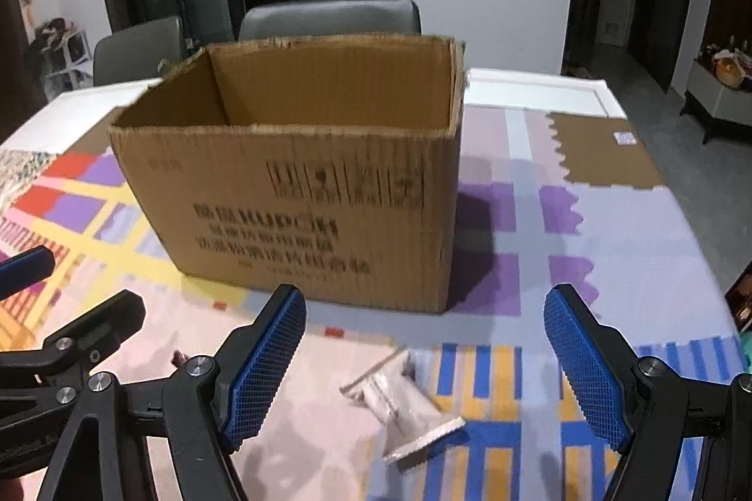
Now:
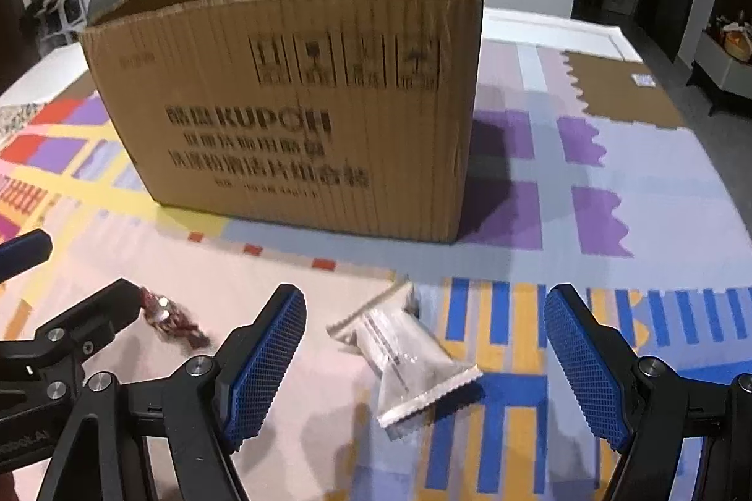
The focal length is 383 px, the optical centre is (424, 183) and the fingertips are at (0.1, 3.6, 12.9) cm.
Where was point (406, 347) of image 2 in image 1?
[404, 402]
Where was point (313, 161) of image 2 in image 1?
[324, 254]
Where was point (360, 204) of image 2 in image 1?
[364, 285]
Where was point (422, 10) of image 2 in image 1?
[408, 150]
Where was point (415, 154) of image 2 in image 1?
[407, 252]
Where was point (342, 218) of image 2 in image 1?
[348, 295]
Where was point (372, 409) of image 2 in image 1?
[377, 451]
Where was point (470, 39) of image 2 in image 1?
[448, 169]
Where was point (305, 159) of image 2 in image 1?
[316, 252]
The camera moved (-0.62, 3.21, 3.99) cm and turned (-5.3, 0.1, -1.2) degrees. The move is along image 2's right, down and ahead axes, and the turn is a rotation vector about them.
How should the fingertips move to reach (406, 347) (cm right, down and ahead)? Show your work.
In image 1: (404, 402)
Lens distortion: too large to triangulate
Depth ≈ 15.5 cm
Right of the camera ≈ -0.8 cm
Down from the camera ≈ 7.1 cm
From the fingertips = (right, down, depth) - fingertips = (-0.8, 7.1, 15.5) - (0.1, 3.6, 12.9) = (-0.9, 3.5, 2.6) cm
Between the fingers? no
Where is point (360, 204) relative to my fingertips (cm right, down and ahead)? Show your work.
In image 1: (364, 285)
Lens distortion: too large to triangulate
Depth ≈ 20.8 cm
Right of the camera = (x - centre x) × depth / focal length = (360 - 424) × 20.8 / 383 = -3.5 cm
Down from the camera = (y - centre y) × depth / focal length = (204 - 183) × 20.8 / 383 = 1.1 cm
From the fingertips = (right, down, depth) - fingertips = (-3.5, 1.1, 20.8) - (0.1, 3.6, 12.9) = (-3.6, -2.5, 7.9) cm
Between the fingers? no
